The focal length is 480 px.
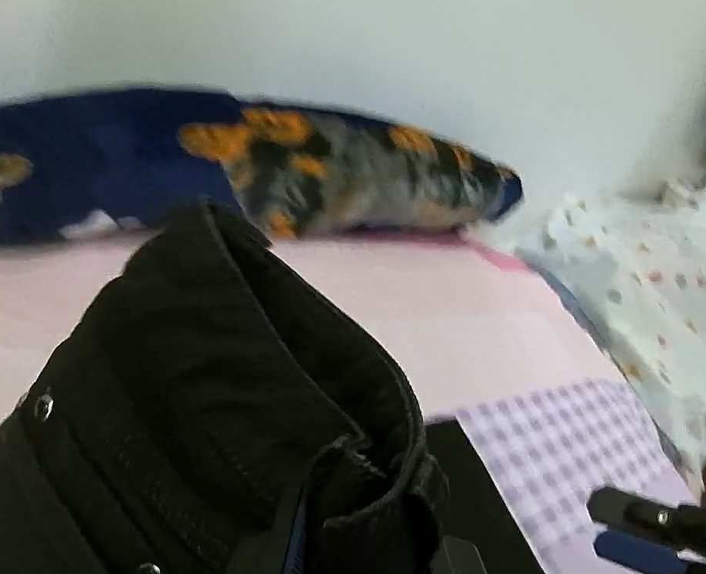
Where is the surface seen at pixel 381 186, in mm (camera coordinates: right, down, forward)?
(31, -110, 510)

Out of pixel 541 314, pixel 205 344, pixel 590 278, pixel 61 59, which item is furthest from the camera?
pixel 590 278

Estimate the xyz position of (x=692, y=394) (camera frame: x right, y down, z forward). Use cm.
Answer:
(57.1, 15.2, 63.4)

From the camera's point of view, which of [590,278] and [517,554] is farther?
[590,278]

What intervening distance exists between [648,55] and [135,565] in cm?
105.6

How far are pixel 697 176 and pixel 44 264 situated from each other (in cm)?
151.5

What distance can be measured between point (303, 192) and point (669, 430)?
0.624 meters

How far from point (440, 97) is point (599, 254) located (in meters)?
0.432

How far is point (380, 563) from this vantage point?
0.253 feet

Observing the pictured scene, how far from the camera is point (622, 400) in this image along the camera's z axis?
48.2cm

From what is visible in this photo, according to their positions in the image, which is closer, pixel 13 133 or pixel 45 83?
pixel 13 133

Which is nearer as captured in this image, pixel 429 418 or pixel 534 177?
pixel 429 418

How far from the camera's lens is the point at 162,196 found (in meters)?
0.390

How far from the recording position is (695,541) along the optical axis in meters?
0.139

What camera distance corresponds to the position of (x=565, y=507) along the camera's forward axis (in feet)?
1.058

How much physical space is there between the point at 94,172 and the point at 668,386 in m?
0.813

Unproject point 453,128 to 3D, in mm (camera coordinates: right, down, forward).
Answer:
(148, -241, 674)

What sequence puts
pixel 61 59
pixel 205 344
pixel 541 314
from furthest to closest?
pixel 541 314 > pixel 61 59 > pixel 205 344

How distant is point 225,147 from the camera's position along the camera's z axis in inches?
15.83

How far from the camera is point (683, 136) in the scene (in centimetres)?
95.5

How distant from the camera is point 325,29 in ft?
1.655

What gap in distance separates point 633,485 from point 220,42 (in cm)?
62.1

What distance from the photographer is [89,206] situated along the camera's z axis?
0.355 m
